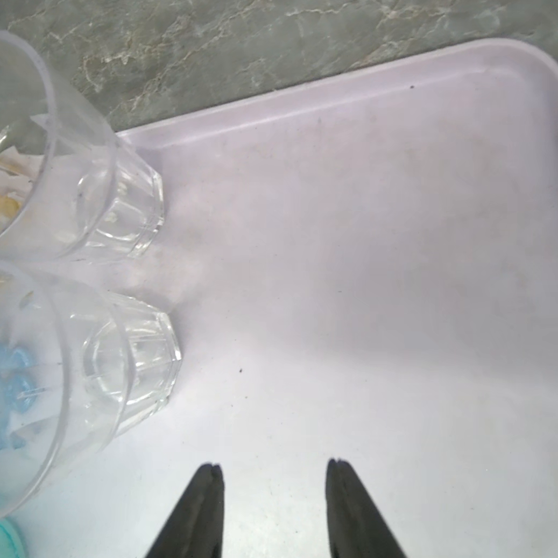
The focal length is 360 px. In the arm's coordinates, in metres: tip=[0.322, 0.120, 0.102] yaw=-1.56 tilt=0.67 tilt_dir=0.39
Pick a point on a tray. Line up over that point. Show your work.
Tray: at (437, 233)
Going straight down, the gripper lands at: (318, 407)
Error right in the image ≈ 0.060 m
Error up in the image ≈ 0.079 m
Image right, in the arm's axes = (cos(yaw), sin(yaw)) = (cos(-1.56), sin(-1.56)) = (0.011, -1.000)
Image up, in the arm's axes = (-sin(yaw), cos(yaw)) = (1.000, 0.011)
Move = error right * image right + error up * image up = 0.060 * (0.011, -1.000) + 0.079 * (1.000, 0.011) = (0.080, -0.059) m
Target = tip + move = (0.322, 0.120) + (0.080, -0.059) = (0.402, 0.061) m
Length of the move = sqrt(0.080^2 + (-0.059)^2) = 0.099 m
Lined up before moving (within 0.02 m)? 0.099 >= 0.02, so no
